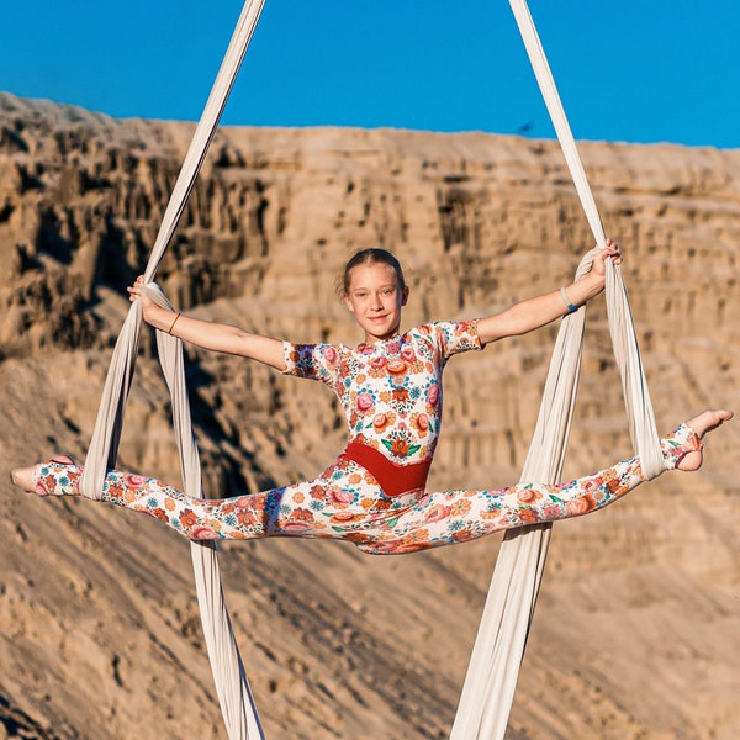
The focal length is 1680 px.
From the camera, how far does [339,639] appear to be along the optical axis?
2494cm

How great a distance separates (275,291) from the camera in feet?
97.8

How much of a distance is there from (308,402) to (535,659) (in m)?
5.78

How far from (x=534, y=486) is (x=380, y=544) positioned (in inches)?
28.8

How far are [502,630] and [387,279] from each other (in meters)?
1.65

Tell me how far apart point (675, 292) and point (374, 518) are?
84.8ft

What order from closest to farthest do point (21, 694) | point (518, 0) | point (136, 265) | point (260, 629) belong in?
1. point (518, 0)
2. point (21, 694)
3. point (260, 629)
4. point (136, 265)

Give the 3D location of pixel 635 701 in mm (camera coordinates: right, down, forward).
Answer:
(4353, 5424, 27516)

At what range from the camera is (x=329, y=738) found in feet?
72.2

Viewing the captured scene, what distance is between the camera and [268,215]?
30094 mm

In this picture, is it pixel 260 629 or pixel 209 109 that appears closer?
pixel 209 109

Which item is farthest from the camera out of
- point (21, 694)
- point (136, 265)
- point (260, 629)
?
point (136, 265)

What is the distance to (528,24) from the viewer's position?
25.0 ft

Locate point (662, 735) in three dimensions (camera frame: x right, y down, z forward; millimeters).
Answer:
(4702, 5871, 26969)

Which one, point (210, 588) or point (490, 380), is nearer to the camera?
point (210, 588)

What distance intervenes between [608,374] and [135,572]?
11008 mm

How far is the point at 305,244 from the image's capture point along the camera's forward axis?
97.8 ft

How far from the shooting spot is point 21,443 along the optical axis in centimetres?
2419

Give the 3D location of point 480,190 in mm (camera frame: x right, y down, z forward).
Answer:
(2028, -3297, 30859)

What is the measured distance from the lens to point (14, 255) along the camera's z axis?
25.7 metres

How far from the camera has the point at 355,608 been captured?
26.1 metres

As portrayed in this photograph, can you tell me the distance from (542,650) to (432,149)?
375 inches
